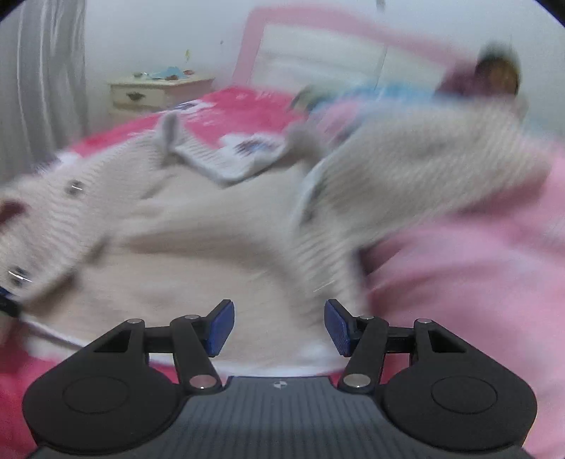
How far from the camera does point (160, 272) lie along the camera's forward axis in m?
0.325

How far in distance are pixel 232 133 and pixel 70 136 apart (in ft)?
3.777

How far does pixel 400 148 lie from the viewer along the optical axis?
0.290 meters

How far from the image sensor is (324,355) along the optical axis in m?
0.289

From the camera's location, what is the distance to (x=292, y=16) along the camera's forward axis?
98.7cm

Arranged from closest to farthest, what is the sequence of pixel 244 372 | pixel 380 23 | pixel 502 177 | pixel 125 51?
pixel 502 177, pixel 244 372, pixel 380 23, pixel 125 51

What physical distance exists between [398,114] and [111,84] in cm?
164.2

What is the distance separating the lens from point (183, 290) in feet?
1.031

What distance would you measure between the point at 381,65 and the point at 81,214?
129.6 cm

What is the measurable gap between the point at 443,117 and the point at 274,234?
28.4 cm

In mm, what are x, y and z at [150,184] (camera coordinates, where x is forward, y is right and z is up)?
(472, -260, 113)

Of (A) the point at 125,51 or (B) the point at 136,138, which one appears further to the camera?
(A) the point at 125,51

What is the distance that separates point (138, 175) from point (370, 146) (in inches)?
16.66

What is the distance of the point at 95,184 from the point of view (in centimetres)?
35.8

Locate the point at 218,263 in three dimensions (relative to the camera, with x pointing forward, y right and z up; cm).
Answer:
(35.3, -8.7, -3.0)

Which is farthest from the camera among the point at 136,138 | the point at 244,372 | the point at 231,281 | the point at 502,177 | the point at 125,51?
the point at 125,51

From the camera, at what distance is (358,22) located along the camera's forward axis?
2.991 ft

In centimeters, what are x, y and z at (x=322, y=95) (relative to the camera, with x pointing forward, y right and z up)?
(105.3, 18.0, 65.4)

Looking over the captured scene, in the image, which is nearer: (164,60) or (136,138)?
(136,138)

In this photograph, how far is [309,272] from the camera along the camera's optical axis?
1.129 feet

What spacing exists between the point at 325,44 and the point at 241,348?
1.335m

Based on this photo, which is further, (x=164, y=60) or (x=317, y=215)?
(x=164, y=60)

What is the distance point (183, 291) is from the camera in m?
0.312
